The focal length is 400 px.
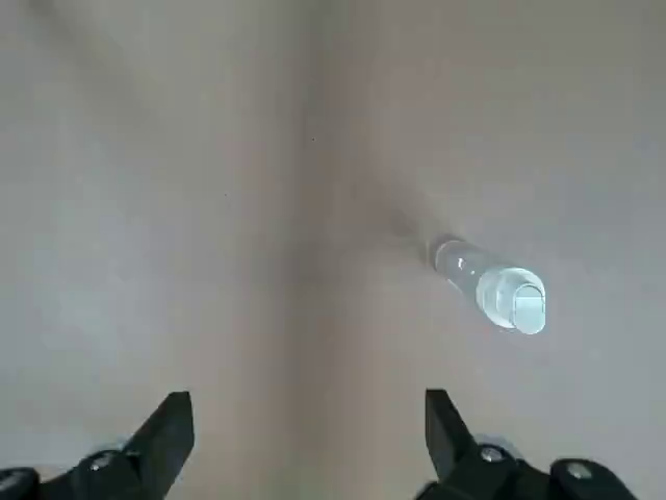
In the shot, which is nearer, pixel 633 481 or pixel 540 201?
pixel 540 201

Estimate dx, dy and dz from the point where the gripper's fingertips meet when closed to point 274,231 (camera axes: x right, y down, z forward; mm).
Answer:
(-82, -85, 451)

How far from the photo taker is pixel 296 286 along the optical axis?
618mm

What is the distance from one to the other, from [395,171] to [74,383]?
0.619 m

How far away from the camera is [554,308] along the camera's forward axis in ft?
1.993

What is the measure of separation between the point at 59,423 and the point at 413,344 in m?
0.602

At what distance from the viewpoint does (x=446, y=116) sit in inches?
22.49

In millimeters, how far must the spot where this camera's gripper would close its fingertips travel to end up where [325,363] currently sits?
494

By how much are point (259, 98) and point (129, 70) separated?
0.635 feet

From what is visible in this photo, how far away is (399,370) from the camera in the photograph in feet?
2.073

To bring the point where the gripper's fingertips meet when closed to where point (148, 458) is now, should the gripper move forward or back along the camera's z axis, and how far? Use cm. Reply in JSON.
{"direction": "back", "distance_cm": 4.5}

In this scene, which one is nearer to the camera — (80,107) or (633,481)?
(80,107)

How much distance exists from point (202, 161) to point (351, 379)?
1.326 ft

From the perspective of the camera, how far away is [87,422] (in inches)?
26.25

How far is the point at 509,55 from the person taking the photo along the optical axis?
0.556 meters

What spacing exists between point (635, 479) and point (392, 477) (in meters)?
0.387

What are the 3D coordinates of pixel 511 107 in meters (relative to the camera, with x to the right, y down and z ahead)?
(0.250, -0.204, 0.566)

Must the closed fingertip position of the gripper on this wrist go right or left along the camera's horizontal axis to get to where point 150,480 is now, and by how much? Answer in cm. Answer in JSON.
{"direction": "left", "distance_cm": 4.4}

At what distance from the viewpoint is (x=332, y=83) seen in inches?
22.47

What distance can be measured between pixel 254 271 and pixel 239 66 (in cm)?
29.8

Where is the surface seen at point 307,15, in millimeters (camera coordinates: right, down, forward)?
(-37, -330, 558)

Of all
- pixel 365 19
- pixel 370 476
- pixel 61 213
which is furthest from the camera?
pixel 370 476

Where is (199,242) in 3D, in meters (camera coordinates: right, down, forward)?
(-0.206, -0.015, 0.613)

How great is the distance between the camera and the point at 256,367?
64.1 cm

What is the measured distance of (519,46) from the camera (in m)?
0.553

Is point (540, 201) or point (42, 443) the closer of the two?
point (540, 201)

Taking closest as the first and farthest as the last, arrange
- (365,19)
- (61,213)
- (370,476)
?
1. (365,19)
2. (61,213)
3. (370,476)
